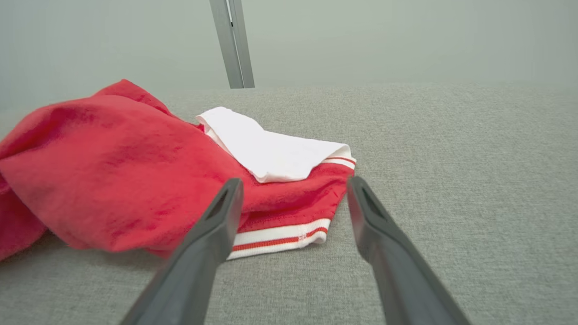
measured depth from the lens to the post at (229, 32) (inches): 25
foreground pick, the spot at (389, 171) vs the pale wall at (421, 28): spot at (389, 171)
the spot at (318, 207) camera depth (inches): 7
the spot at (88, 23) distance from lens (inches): 26
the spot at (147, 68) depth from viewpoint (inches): 28
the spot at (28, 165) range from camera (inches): 5
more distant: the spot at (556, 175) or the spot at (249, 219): spot at (556, 175)
